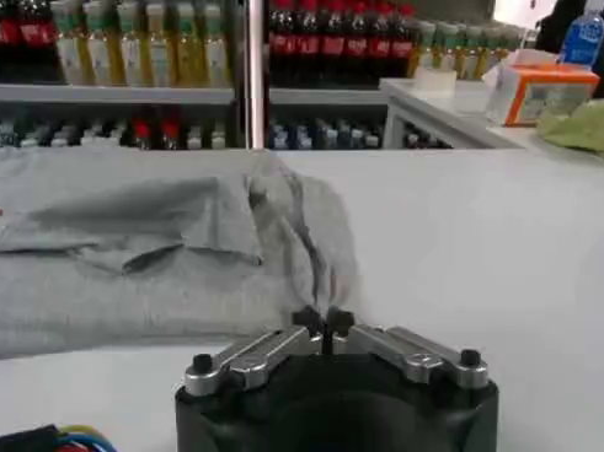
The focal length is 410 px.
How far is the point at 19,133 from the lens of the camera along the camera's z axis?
3.777 feet

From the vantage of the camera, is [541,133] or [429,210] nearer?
[429,210]

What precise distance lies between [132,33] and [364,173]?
0.94 meters

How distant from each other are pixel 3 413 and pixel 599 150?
2.293 feet

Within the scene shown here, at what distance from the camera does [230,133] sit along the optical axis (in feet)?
4.20

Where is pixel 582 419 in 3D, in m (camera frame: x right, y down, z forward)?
(0.132, 0.091, 0.184)

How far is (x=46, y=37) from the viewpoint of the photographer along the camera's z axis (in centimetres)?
105.7

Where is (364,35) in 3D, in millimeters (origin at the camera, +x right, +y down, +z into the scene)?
(184, -559, 1191)

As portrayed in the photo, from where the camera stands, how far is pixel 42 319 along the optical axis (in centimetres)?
21.8

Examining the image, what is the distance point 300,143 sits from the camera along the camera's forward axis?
49.90 inches

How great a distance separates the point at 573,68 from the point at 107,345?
81.7 cm

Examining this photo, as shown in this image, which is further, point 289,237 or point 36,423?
point 289,237

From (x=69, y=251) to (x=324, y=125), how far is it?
43.54 inches

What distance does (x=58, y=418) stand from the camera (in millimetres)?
170

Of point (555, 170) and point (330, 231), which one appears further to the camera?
point (555, 170)

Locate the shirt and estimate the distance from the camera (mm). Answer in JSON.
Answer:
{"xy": [101, 272], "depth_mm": 258}

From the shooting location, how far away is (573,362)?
21.5 centimetres

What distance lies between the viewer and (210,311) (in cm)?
23.0
